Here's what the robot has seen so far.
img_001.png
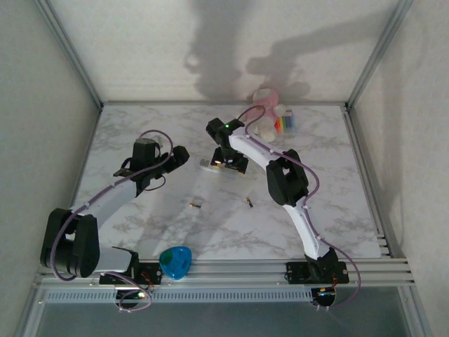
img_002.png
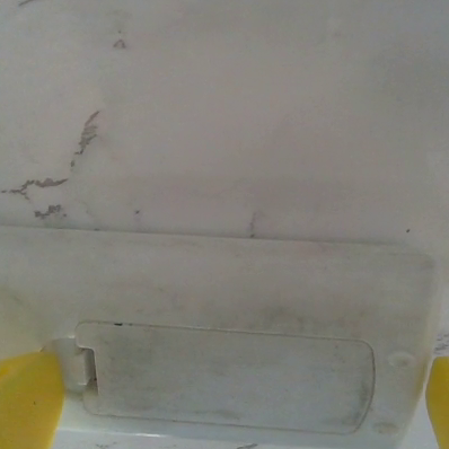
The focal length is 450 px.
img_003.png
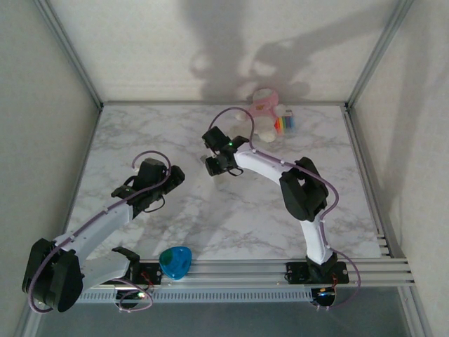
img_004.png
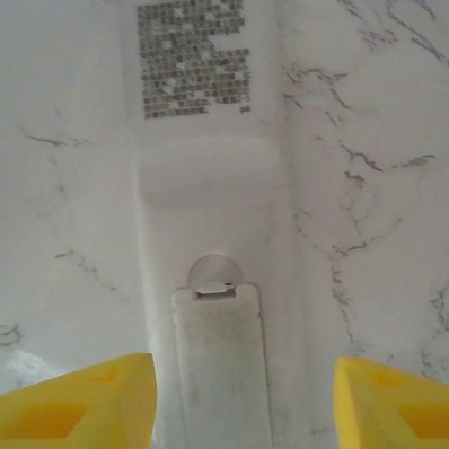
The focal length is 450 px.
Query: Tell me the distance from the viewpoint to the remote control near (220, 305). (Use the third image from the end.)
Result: 8.6 centimetres
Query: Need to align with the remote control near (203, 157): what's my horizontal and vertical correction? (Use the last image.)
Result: Left: 1.3 centimetres, up: 3.0 centimetres
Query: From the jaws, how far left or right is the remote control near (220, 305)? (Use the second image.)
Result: Left: 0.5 centimetres
